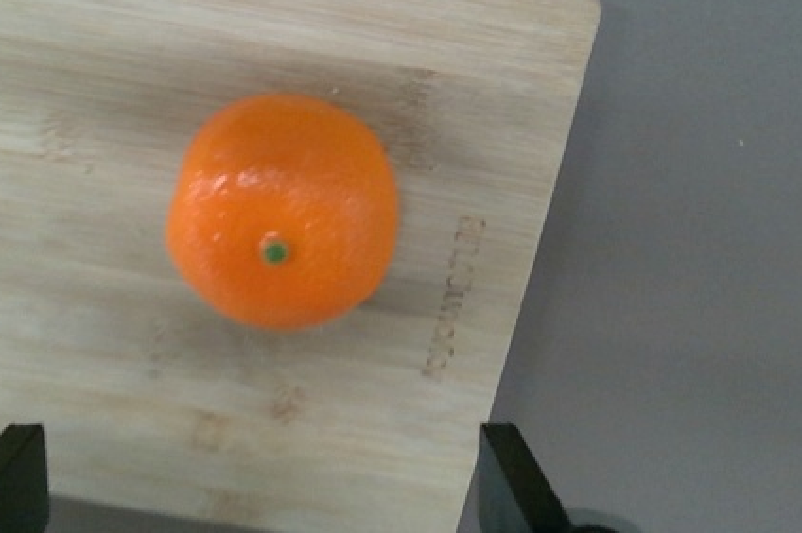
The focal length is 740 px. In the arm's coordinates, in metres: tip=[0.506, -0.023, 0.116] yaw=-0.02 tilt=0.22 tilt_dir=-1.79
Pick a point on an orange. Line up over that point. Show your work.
Orange: at (280, 225)
Where the gripper would land: (284, 313)
Gap right in the image ≈ -0.001 m
Gap up in the image ≈ 0.029 m
Image right, in the arm's axes = (cos(yaw), sin(yaw)) = (cos(-0.02), sin(-0.02)) = (1.000, -0.020)
Image up, in the arm's axes = (-sin(yaw), cos(yaw)) = (0.020, 1.000)
Move = gap right * image right + gap up * image up = -0.001 * (1.000, -0.020) + 0.029 * (0.020, 1.000) = (0.000, 0.029) m
New position = tip + move = (0.506, -0.023) + (0.000, 0.029) = (0.506, 0.006) m
Distance to move = sqrt(0.000^2 + 0.029^2) = 0.029 m
Already lined up (within 0.02 m)? 0.029 >= 0.02, so no
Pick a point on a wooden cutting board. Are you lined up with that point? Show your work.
Wooden cutting board: at (87, 31)
Where the gripper would land: (284, 313)
Gap right in the image ≈ -0.071 m
Gap up in the image ≈ 0.078 m
Image right, in the arm's axes = (cos(yaw), sin(yaw)) = (cos(-0.02), sin(-0.02)) = (1.000, -0.020)
Image up, in the arm's axes = (-sin(yaw), cos(yaw)) = (0.020, 1.000)
Move = gap right * image right + gap up * image up = -0.071 * (1.000, -0.020) + 0.078 * (0.020, 1.000) = (-0.069, 0.079) m
New position = tip + move = (0.506, -0.023) + (-0.069, 0.079) = (0.437, 0.056) m
Distance to move = sqrt((-0.069)^2 + 0.079^2) = 0.105 m
Lined up (within 0.02 m)? 0.105 >= 0.02, so no
